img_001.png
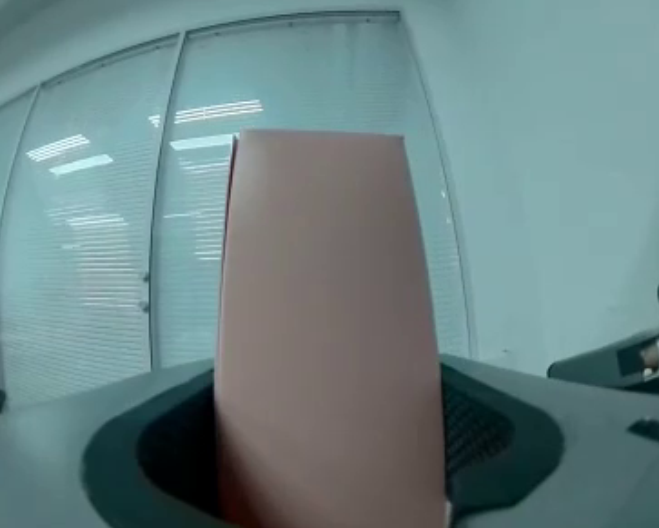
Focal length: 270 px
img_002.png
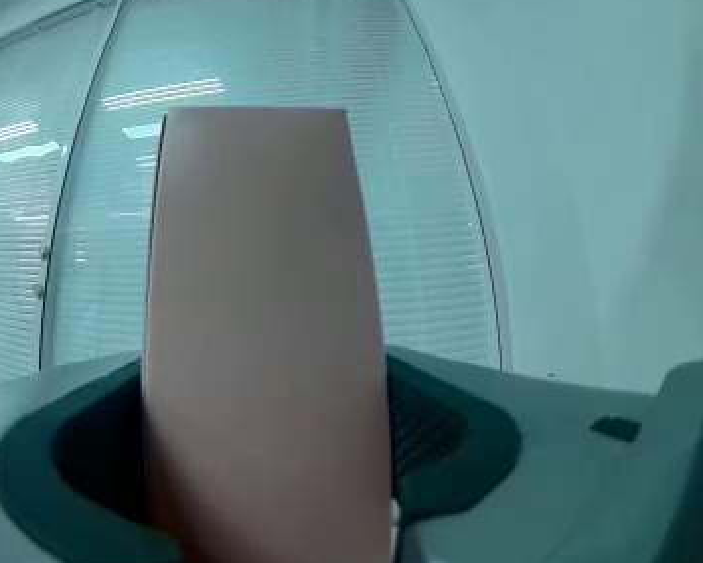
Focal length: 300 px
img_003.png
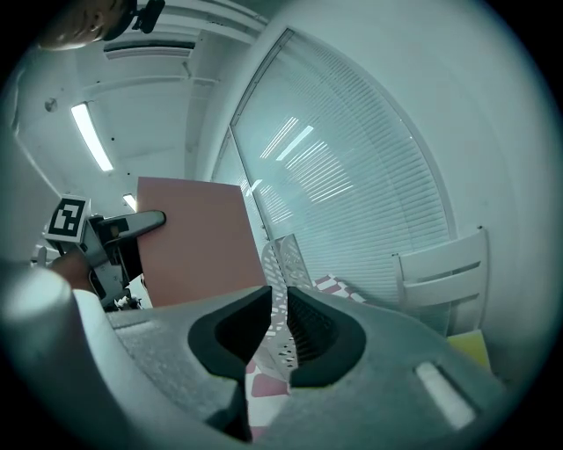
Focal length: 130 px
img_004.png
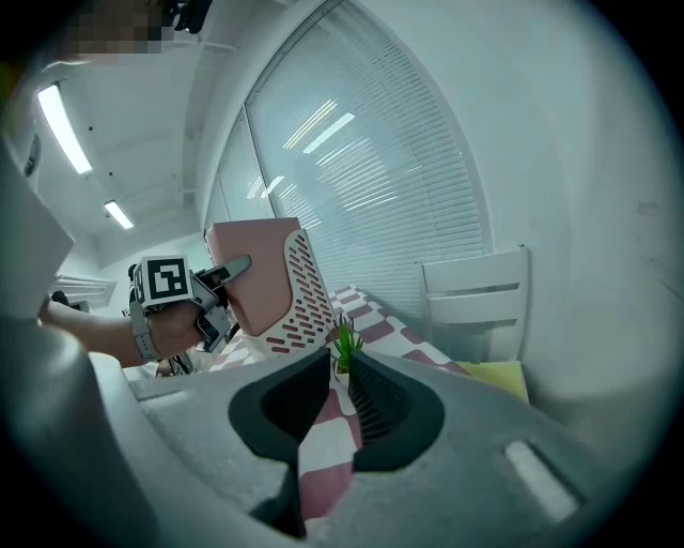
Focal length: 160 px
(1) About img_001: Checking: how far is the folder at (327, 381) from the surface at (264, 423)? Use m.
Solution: 0.019 metres
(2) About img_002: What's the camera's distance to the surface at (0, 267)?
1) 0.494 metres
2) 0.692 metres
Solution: 1)
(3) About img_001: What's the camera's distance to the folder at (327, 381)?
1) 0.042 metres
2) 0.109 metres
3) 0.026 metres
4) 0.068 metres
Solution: 4)
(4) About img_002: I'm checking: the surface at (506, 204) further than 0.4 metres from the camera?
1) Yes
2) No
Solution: 1)
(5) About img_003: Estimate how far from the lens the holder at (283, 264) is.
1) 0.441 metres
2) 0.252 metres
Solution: 1)
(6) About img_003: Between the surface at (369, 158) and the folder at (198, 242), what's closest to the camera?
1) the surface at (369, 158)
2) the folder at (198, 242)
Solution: 2)
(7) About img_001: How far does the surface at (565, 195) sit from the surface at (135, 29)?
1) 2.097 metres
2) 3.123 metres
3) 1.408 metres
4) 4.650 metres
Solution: 1)
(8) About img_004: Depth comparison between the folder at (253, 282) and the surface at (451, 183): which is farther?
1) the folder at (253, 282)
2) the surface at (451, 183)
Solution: 2)
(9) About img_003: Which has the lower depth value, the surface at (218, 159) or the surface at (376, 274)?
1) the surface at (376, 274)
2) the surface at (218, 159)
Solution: 1)
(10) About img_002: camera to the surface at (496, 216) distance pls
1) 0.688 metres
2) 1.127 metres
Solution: 1)
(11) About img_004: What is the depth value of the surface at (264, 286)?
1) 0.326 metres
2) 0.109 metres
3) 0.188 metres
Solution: 1)
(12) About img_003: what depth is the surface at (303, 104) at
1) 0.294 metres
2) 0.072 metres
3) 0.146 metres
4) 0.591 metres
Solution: 4)
